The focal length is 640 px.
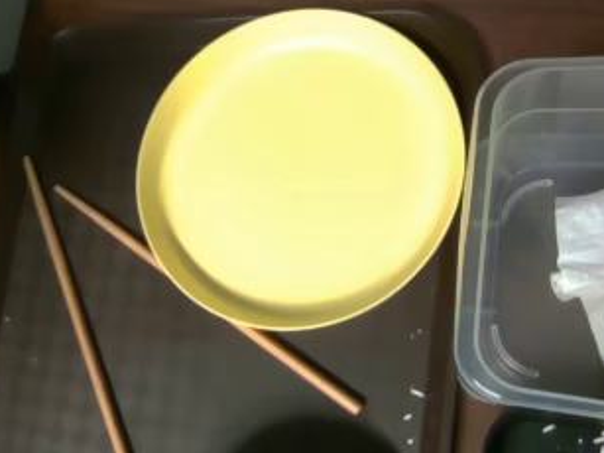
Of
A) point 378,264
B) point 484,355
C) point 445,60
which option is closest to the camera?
point 484,355

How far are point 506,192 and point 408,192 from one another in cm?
4.9

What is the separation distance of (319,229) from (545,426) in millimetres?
152

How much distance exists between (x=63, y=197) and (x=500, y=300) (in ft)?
0.894

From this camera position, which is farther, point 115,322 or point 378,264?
point 115,322

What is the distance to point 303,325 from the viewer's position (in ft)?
1.130

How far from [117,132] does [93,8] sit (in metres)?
0.099

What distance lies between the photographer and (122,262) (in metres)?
0.389

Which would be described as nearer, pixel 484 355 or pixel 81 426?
pixel 484 355

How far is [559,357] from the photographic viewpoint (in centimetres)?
32.2

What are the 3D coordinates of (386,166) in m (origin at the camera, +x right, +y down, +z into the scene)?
(0.045, -0.033, 0.365)

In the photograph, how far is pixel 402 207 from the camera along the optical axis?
0.358 meters

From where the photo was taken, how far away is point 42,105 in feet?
1.410

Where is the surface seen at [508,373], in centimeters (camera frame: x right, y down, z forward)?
(10.0, 7.3, 32.4)

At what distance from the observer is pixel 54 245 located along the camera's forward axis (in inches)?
15.69

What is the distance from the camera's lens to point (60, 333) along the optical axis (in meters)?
0.387

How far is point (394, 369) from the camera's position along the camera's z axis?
1.121 ft

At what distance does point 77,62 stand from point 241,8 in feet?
0.388

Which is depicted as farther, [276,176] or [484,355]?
[276,176]

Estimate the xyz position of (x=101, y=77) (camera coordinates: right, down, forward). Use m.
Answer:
(-0.136, -0.100, 0.424)

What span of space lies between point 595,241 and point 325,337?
0.455 feet

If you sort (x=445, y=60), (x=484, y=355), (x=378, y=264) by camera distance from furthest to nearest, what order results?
(x=445, y=60) → (x=378, y=264) → (x=484, y=355)

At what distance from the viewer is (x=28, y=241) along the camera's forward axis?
0.407 meters
